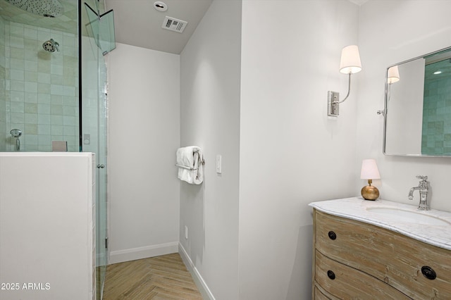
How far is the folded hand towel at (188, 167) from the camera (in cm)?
203.7
